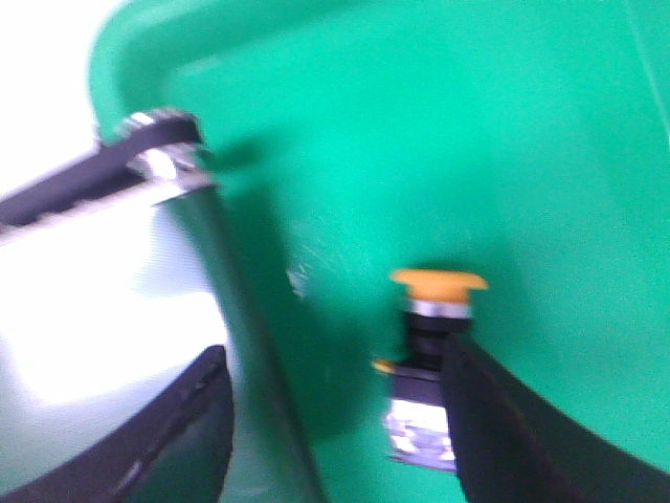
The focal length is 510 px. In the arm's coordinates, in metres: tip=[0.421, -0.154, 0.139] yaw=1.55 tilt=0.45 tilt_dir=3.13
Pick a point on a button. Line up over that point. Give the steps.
Button: pixel (431, 357)
Where the gripper would land: (344, 333)
Offset right in the image ≈ 0.035 m
Offset up in the image ≈ -0.008 m
Image right, in the arm's axes = (cos(yaw), sin(yaw)) = (cos(1.55), sin(1.55)) = (0.021, 1.000)
Image up, in the arm's axes = (-sin(yaw), cos(yaw)) = (-1.000, 0.021)
Move = offset right · image right + offset up · image up = 0.035 · (0.021, 1.000) + (-0.008) · (-1.000, 0.021) = (0.009, 0.035) m
Goal = tip + move = (0.421, -0.154) + (0.009, 0.035) = (0.430, -0.119) m
Length of the move = √(0.009² + 0.035²) = 0.036 m
Lined up before the move (within 0.02 m)? 0.036 ≥ 0.02, so no
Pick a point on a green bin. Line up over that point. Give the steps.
Green bin: pixel (419, 126)
Where the gripper would land: (344, 333)
Offset right in the image ≈ 0.037 m
Offset up in the image ≈ 0.095 m
Image right, in the arm's axes = (cos(yaw), sin(yaw)) = (cos(1.55), sin(1.55)) = (0.021, 1.000)
Image up, in the arm's axes = (-sin(yaw), cos(yaw)) = (-1.000, 0.021)
Move = offset right · image right + offset up · image up = 0.037 · (0.021, 1.000) + 0.095 · (-1.000, 0.021) = (-0.094, 0.039) m
Goal = tip + move = (0.421, -0.154) + (-0.094, 0.039) = (0.327, -0.115) m
Length of the move = √((-0.094)² + 0.039²) = 0.102 m
Lined up before the move (within 0.02 m)? 0.102 ≥ 0.02, so no
